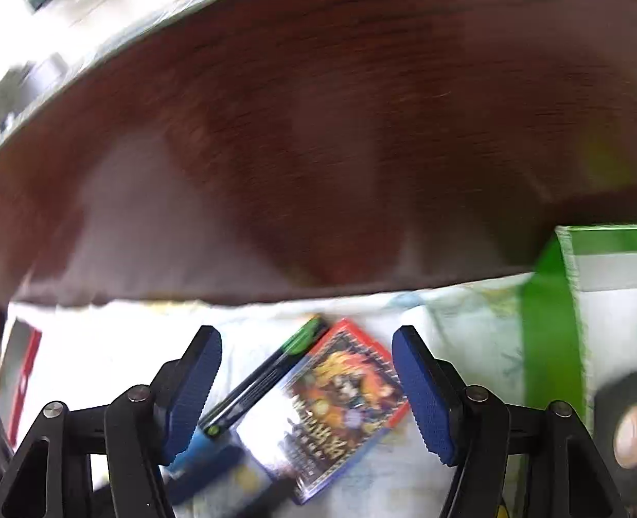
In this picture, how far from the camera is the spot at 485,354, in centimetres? 15.9 centimetres
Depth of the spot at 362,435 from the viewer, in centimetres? 14.2 centimetres
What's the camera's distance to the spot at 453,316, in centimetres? 17.1 centimetres
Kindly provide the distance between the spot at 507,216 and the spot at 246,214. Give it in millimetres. 121 millimetres
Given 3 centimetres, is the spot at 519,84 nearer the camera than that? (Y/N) N
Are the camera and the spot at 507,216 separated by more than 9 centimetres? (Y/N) Y
